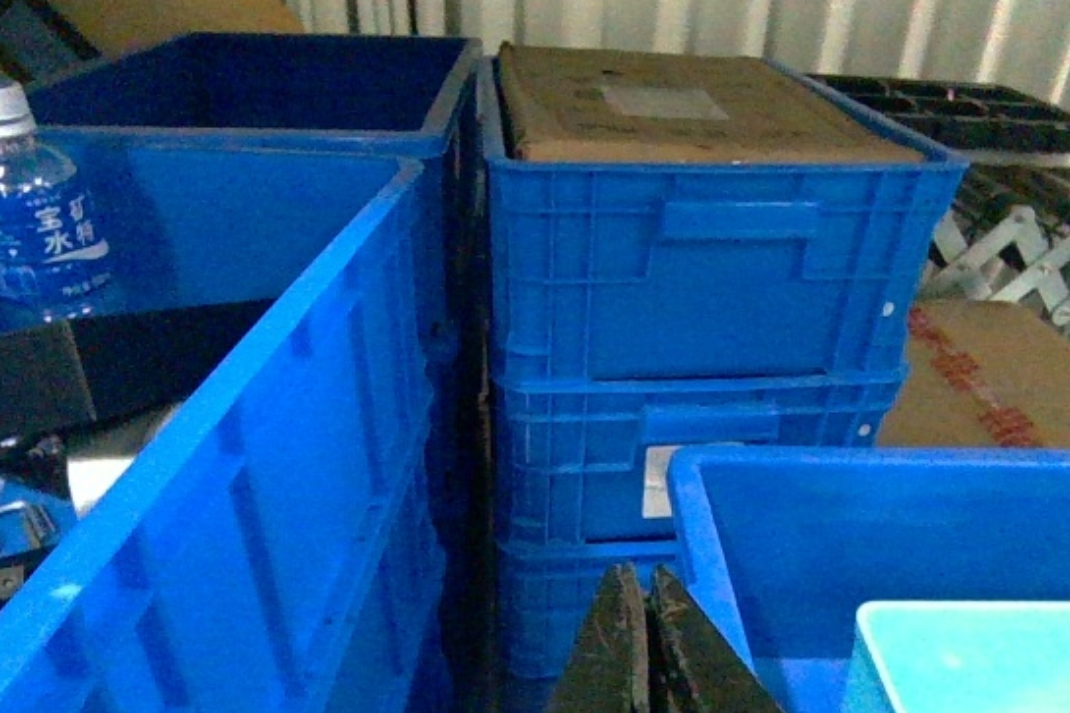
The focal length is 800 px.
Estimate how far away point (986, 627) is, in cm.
46.6
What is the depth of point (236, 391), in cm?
25.8
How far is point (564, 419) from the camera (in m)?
0.594
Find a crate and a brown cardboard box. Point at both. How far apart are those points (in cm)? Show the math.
Crate: at (633, 270), depth ≈ 54.4 cm
Brown cardboard box: at (593, 107), depth ≈ 65.3 cm
Offset in the image plane ≈ 15.7 cm
Depth offset = 65.3 - 54.4 = 10.9 cm
Total distance = sqrt(offset in the image plane^2 + depth offset^2) = sqrt(15.7^2 + 10.9^2) = 19.1 cm
